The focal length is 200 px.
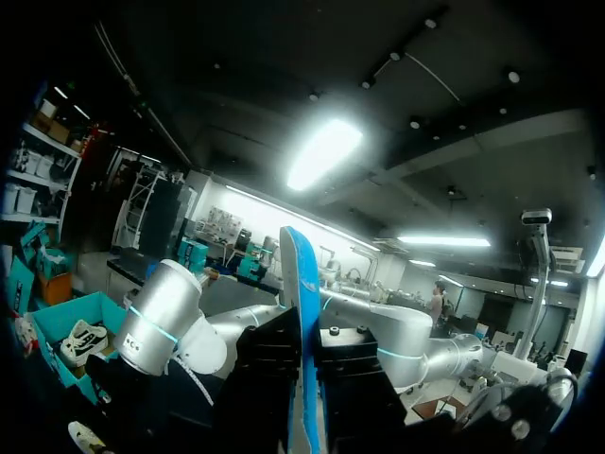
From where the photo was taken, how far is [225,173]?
3.799 meters

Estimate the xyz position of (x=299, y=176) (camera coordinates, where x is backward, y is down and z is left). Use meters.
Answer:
(-2.659, -0.772, 0.135)

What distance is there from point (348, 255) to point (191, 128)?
13.696ft

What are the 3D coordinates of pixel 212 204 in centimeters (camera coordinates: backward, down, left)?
(-391.5, -60.5, 208.2)

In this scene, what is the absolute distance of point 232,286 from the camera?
1.970 m

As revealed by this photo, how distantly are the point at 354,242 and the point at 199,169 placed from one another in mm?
3933

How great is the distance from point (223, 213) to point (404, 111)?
3671mm

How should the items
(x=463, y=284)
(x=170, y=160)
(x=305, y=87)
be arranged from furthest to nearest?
(x=463, y=284)
(x=170, y=160)
(x=305, y=87)

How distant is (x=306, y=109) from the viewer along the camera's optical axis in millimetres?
1875

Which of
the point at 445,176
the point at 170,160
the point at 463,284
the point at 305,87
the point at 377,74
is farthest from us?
the point at 463,284

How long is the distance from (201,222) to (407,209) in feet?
13.169

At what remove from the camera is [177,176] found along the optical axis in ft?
11.299

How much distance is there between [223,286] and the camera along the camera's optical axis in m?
1.828

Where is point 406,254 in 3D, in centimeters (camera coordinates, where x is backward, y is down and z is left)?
(-467.4, 56.2, -250.6)

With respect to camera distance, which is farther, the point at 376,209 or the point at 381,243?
the point at 381,243

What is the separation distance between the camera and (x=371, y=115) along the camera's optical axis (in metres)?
1.678

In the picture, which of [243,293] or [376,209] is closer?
[243,293]

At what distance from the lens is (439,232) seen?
3296mm

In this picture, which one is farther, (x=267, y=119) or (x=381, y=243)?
(x=381, y=243)

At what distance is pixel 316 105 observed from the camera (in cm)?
178.5

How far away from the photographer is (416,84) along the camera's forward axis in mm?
1107

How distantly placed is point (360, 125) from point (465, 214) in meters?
2.305

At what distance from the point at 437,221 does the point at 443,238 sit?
443 millimetres
